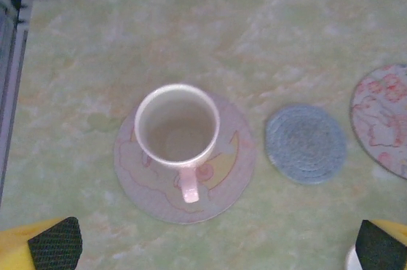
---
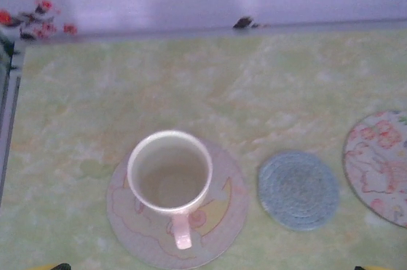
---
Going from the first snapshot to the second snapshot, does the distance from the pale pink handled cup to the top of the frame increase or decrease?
increase
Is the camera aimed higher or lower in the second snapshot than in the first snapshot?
higher
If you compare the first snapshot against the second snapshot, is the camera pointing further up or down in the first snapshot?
down
